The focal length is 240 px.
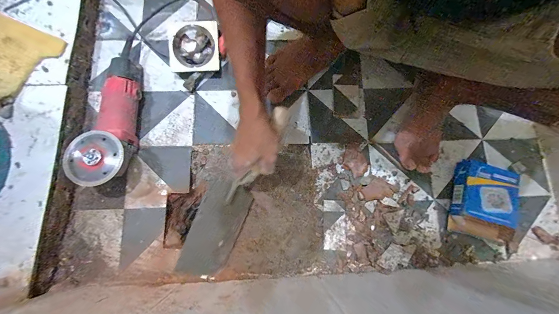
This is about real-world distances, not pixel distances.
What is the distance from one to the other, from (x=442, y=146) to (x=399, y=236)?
0.221 meters

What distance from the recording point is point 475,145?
1.716 feet

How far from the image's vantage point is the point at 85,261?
45.7 cm

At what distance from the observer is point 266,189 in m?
0.502

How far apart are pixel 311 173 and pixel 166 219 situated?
30.8 cm

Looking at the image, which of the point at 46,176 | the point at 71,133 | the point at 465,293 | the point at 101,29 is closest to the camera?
the point at 465,293

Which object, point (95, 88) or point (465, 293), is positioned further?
point (95, 88)

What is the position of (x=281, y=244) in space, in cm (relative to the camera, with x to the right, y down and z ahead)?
(0.4, 17.6, 48.6)

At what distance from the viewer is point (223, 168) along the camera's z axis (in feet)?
1.671

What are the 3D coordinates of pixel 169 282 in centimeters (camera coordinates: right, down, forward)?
(-20.2, 23.0, 44.5)

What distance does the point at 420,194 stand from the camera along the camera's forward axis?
500mm

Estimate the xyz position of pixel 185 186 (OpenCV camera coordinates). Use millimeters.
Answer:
(-195, 62, 504)

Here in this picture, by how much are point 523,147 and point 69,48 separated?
971 mm

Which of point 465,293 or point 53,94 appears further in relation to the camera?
point 53,94

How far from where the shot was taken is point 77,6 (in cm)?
50.9

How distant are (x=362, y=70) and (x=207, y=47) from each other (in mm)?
348

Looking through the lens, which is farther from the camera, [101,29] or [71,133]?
[101,29]

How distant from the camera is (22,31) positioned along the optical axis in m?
0.473

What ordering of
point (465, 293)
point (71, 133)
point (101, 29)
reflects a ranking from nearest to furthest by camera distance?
point (465, 293)
point (71, 133)
point (101, 29)

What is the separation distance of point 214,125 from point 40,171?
31.2cm

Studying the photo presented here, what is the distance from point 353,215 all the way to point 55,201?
0.554 meters

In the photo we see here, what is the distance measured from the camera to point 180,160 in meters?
0.510

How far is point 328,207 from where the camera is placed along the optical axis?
0.487 m
